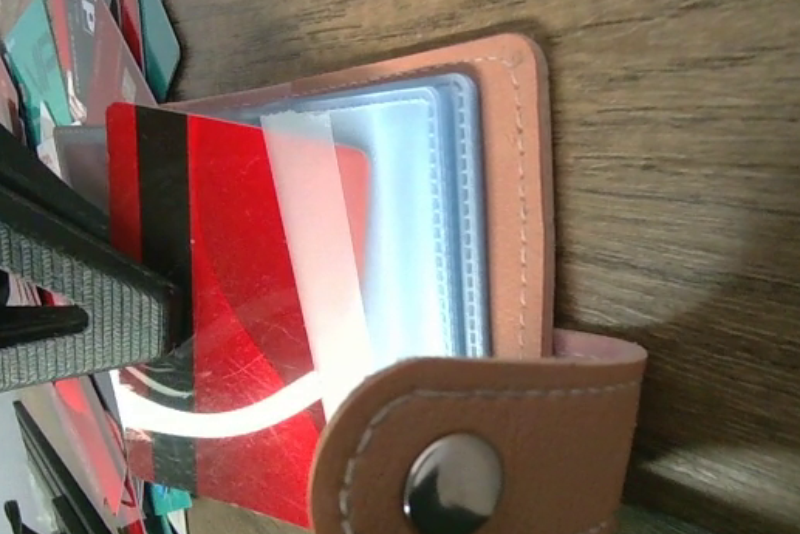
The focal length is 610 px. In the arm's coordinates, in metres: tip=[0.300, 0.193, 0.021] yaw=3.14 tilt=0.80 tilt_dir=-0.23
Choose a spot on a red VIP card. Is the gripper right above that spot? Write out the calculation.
Red VIP card: pixel (195, 209)
Going straight down, the gripper lands at: (499, 468)
Offset right in the image: about -0.057 m
Offset up in the image: about 0.040 m
Image right, in the arm's axes = (cos(yaw), sin(yaw)) = (cos(3.14), sin(3.14)) = (-1.000, 0.002)
Image up, in the arm's axes = (-sin(yaw), cos(yaw)) = (-0.002, -1.000)
Move = offset right * image right + offset up * image up = -0.057 * (-1.000, 0.002) + 0.040 * (-0.002, -1.000) = (0.057, -0.040) m
Goal = tip + move = (0.300, 0.193) + (0.057, -0.040) = (0.357, 0.153) m
Distance to move = sqrt(0.057^2 + (-0.040)^2) = 0.070 m
Lined up (within 0.02 m)? 0.070 >= 0.02, so no
